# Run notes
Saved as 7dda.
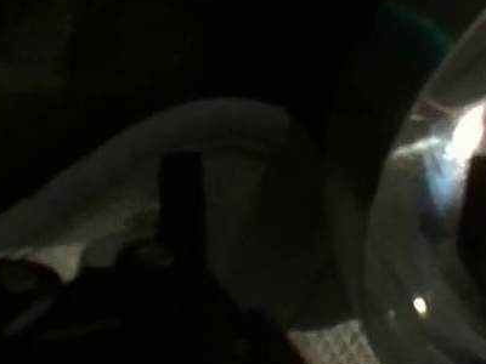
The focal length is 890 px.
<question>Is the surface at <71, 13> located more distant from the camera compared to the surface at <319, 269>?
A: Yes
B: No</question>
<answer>B</answer>
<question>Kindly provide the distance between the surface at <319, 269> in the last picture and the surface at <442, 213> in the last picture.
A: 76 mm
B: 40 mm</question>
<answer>B</answer>
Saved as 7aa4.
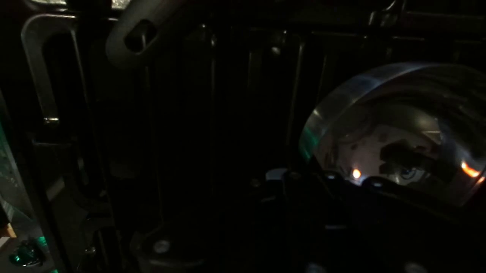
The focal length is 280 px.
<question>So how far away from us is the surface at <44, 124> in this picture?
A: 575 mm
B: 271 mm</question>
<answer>B</answer>
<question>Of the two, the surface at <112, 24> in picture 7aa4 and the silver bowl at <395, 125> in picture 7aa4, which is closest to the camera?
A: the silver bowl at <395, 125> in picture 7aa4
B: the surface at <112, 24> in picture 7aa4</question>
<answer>A</answer>
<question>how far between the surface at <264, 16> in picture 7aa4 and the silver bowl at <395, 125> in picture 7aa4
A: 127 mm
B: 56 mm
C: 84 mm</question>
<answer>A</answer>
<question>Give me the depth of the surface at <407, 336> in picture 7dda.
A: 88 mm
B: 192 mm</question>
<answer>B</answer>
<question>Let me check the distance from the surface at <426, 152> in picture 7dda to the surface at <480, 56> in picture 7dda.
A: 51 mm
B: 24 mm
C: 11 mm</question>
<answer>B</answer>
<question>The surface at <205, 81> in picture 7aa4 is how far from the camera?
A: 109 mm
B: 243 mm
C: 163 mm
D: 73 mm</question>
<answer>B</answer>
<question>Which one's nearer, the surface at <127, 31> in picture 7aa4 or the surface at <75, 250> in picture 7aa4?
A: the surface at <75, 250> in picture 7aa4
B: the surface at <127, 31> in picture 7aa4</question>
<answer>B</answer>
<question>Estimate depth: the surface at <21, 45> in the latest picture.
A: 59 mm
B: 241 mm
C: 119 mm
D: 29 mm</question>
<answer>B</answer>
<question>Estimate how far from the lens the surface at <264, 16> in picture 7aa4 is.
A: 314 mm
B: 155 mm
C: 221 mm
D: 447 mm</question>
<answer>C</answer>
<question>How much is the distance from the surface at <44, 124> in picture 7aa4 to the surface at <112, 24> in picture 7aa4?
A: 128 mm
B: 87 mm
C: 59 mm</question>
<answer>A</answer>
